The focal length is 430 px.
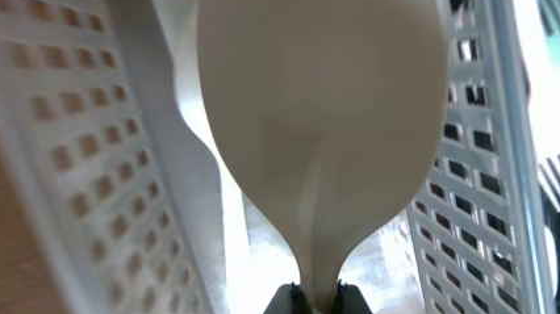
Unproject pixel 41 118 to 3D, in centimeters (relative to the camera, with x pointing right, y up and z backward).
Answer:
(-6.1, 1.0, -11.4)

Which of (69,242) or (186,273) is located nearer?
(69,242)

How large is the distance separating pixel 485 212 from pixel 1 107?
13.6 centimetres

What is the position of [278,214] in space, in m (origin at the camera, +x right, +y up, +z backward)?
(0.000, -0.012, -0.087)

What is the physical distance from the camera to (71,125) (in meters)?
0.129

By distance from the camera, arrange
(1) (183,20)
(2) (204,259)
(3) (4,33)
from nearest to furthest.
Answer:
(3) (4,33) < (1) (183,20) < (2) (204,259)

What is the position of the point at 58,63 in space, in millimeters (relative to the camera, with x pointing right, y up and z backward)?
(-65, 28, -132)

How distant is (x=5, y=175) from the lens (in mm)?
189

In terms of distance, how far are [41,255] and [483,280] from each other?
7.29 inches

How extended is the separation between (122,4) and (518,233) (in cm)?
16.9

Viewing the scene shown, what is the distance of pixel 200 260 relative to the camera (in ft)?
0.659

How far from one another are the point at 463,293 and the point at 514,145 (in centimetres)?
8.4

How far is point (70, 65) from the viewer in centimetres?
13.9

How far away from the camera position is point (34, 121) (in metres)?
0.111

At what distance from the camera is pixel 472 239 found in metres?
0.147

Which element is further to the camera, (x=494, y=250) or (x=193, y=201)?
(x=193, y=201)

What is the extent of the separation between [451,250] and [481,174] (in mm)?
52

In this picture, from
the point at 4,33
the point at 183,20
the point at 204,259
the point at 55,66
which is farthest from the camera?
the point at 204,259

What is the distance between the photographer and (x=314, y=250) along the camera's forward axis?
8.9cm

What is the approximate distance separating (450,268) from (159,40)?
15.6 centimetres

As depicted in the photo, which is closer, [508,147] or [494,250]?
[508,147]

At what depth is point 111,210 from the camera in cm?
13.8

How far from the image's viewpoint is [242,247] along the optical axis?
201 millimetres
